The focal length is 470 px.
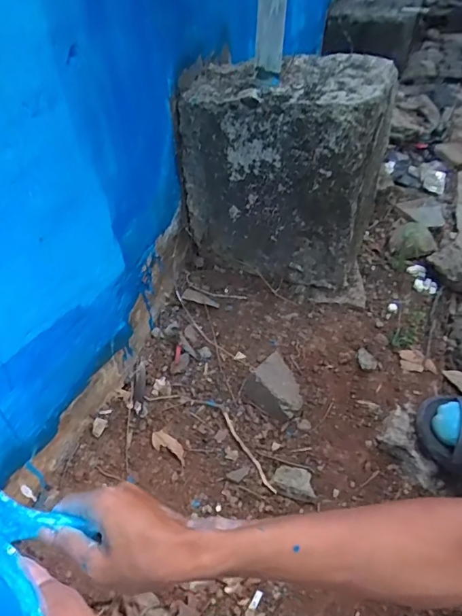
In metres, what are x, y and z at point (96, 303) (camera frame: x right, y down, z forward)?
(-0.178, -0.006, 0.623)

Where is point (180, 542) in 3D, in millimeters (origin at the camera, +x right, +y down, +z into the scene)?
(-38, 178, 358)

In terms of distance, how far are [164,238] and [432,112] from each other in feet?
3.305

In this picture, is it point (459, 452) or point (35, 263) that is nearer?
point (35, 263)

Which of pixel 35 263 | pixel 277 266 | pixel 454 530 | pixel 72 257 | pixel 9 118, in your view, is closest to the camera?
pixel 454 530

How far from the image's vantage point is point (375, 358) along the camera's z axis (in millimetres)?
736

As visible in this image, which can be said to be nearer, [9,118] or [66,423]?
[9,118]

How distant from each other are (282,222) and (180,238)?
18.4cm

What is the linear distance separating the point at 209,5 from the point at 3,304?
1.865ft

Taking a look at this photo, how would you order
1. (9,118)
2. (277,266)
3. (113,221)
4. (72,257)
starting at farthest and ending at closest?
(277,266), (113,221), (72,257), (9,118)

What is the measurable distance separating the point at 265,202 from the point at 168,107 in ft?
0.651

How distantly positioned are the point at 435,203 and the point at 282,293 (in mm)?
481

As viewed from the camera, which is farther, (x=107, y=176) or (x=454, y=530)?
(x=107, y=176)

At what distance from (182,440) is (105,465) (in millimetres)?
105

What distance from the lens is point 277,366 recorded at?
0.697 metres

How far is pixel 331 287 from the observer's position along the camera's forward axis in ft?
2.569

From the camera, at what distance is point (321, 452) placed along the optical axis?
25.90 inches

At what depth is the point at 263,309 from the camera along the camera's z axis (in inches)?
30.49

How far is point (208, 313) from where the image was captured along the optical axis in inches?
30.16

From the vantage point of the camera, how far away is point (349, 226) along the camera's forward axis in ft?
2.294

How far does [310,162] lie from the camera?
2.148 ft

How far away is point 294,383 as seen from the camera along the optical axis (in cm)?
69.6

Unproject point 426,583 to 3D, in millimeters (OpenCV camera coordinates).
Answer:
(142, 199, 343)
